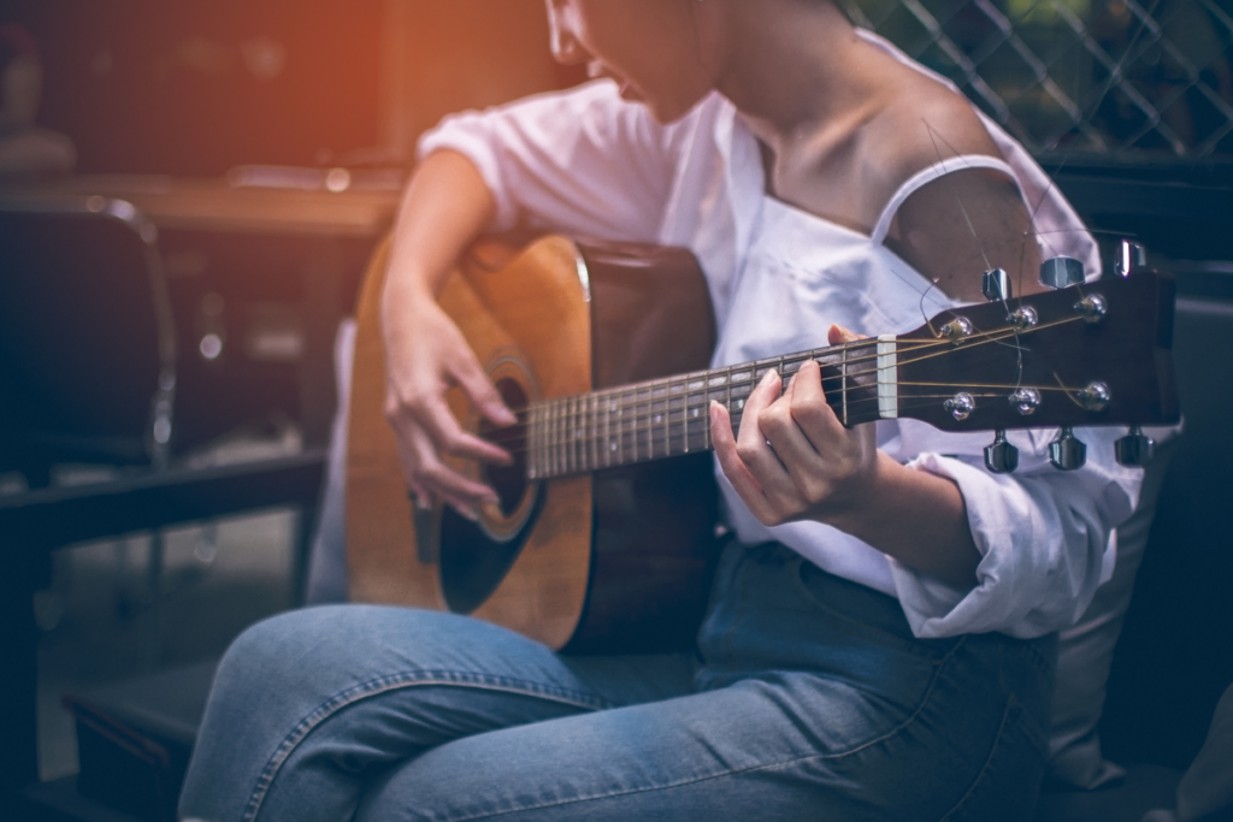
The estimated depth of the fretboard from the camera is 5.0 feet.
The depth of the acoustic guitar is 5.1 feet.
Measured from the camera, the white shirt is 5.0 feet away.
